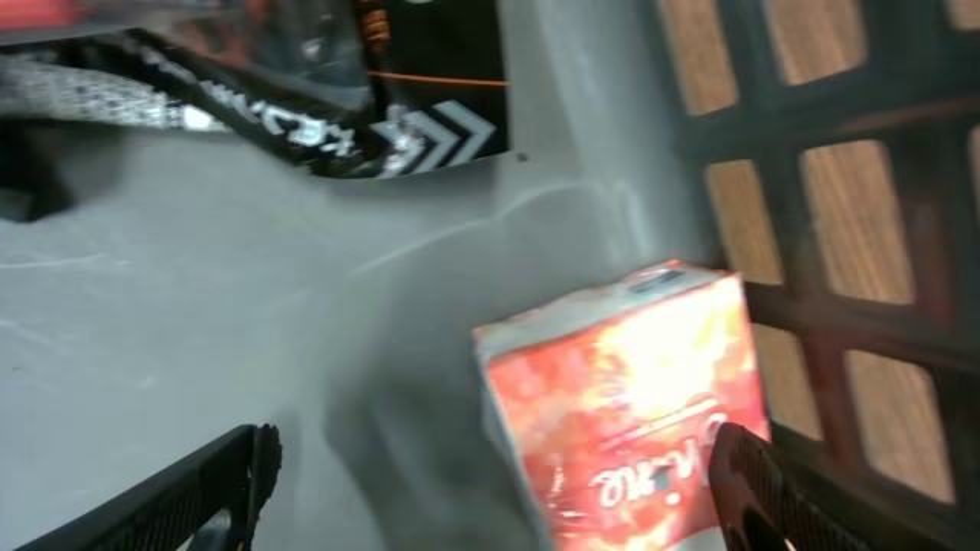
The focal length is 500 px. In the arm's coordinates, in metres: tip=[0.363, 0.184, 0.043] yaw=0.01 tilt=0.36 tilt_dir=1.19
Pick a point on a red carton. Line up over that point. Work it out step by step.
Red carton: pixel (620, 366)
Where the gripper would land: (471, 398)
Offset right in the image ≈ 0.025 m
Offset up in the image ≈ 0.017 m
Image right, in the arm's axes = (cos(yaw), sin(yaw)) = (cos(0.01), sin(0.01)) = (1.000, 0.010)
Image up, in the arm's axes = (-sin(yaw), cos(yaw)) = (-0.010, 1.000)
Move = offset right × image right + offset up × image up = 0.025 × (1.000, 0.010) + 0.017 × (-0.010, 1.000) = (0.025, 0.017) m
New position = tip + move = (0.363, 0.184) + (0.025, 0.017) = (0.388, 0.201) m
Distance to move = √(0.025² + 0.017²) = 0.030 m
Lined up to begin with (within 0.02 m)? 0.030 ≥ 0.02, so no
